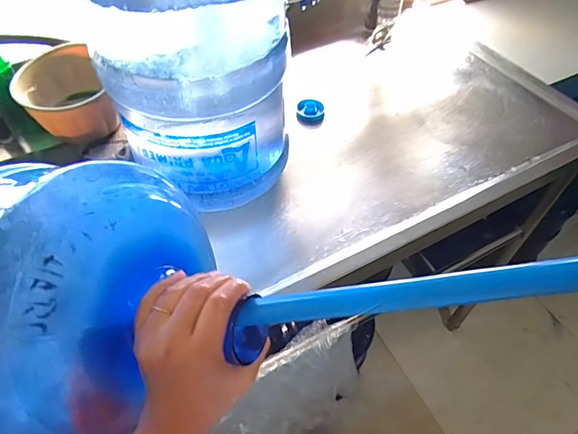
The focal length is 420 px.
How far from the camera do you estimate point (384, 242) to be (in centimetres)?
63.7

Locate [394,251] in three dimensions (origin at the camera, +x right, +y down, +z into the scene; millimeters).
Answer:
(159, 53, 641)

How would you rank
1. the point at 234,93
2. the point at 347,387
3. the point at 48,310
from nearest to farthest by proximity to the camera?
the point at 48,310 → the point at 234,93 → the point at 347,387

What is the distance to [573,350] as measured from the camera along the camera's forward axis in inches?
54.40

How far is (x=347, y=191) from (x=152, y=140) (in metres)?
0.321

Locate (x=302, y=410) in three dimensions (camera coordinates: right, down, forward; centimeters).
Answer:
(2.8, 41.5, 90.9)

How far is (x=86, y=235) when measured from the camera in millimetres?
314

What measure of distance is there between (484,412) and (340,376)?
0.710 metres

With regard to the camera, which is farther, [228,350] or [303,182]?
[303,182]

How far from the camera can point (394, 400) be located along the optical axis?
1288 millimetres

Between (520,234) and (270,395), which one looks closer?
(270,395)

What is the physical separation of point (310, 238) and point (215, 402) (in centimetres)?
38.3

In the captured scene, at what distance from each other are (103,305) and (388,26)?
0.946 m

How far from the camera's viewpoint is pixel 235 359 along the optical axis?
12.06 inches

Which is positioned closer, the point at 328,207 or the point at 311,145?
the point at 328,207

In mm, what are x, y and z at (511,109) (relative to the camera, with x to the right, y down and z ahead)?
(439, -212, 838)

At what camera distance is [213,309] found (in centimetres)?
29.7

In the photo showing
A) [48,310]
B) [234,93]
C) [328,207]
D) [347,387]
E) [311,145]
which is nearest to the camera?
[48,310]

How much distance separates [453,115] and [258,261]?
1.564 feet

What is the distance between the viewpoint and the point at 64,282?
29.8cm

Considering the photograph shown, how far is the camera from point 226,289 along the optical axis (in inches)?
12.04

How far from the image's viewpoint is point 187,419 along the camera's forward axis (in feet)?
0.986

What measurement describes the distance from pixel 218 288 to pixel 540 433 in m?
1.444
